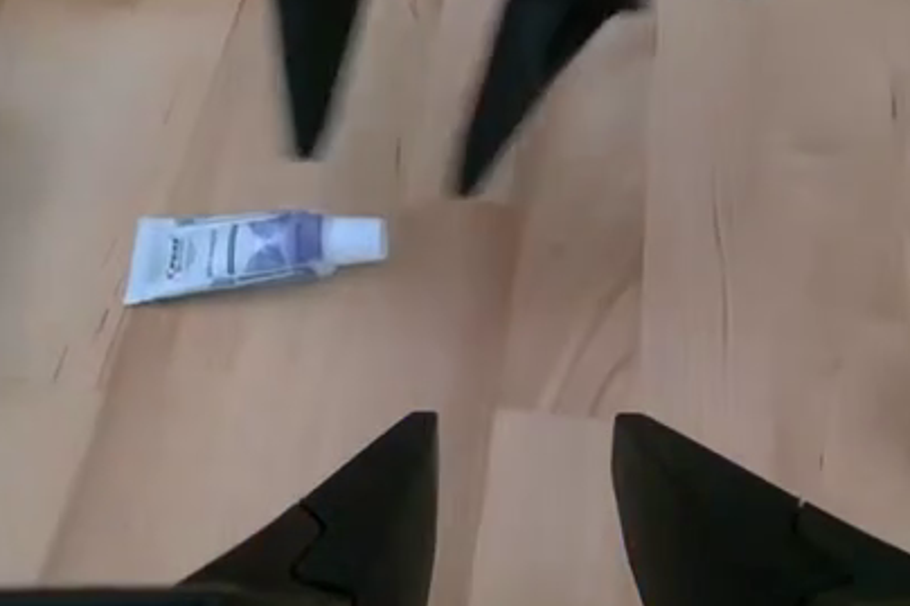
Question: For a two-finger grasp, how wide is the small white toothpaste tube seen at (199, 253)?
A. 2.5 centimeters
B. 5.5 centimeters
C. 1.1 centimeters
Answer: A

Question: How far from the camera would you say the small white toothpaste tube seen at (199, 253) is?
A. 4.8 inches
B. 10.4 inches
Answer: B

